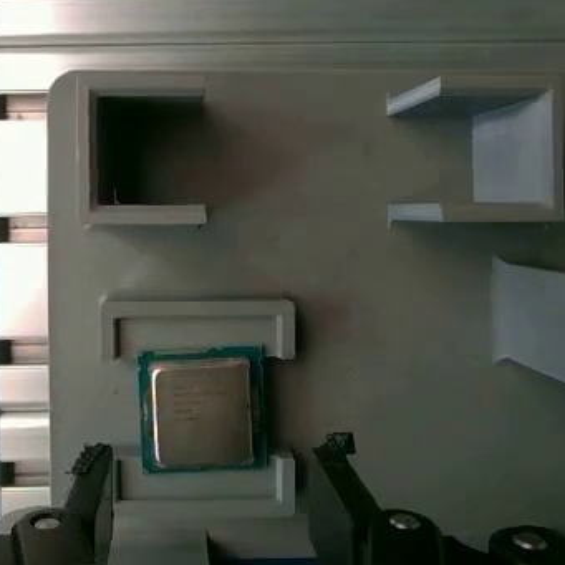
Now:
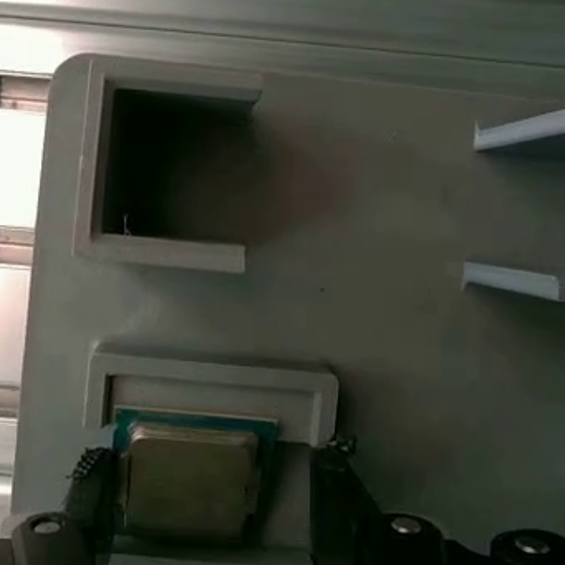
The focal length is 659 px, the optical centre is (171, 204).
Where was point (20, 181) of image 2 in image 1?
[31, 176]
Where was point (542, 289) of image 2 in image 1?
[433, 214]
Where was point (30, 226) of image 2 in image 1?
[43, 210]
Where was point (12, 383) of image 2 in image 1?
[41, 336]
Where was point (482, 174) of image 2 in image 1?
[394, 134]
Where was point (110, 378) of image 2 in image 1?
[117, 321]
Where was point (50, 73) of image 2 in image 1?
[46, 89]
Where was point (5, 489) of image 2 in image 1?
[45, 422]
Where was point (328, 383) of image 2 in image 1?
[286, 307]
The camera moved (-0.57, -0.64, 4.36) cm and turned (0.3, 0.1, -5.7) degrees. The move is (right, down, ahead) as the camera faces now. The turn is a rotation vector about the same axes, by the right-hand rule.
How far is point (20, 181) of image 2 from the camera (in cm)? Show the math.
In image 1: (31, 176)
Lens distortion: small
Corrected for the turn = (31, 176) rotated by (-0.3, -0.1, 5.7) degrees = (33, 166)
Shift in y = 166 - 181 = -15 px
Pixels from centre = 166 - 204 = -38 px
Depth = (focal length * move down - pixels from centre * move ahead) / shift = (659 * (-0.64) - (-38) * 4.36) / (-15) = (-421.76 - (-165.68)) / (-15) = -256.08 / (-15) = 17.1 cm
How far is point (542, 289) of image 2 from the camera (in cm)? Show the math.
In image 1: (433, 214)
Lens distortion: small
Corrected for the turn = (433, 214) rotated by (-0.3, -0.1, 5.7) degrees = (429, 243)
Shift in x = 429 - 542 = -113 px
Pixels from centre = 429 - 171 = 258 px
Depth = (focal length * move right - pixels from centre * move ahead) / shift = (659 * (-0.57) - 258 * 4.36) / (-113) = (-375.63 - 1124.88) / (-113) = -1500.51 / (-113) = 13.3 cm
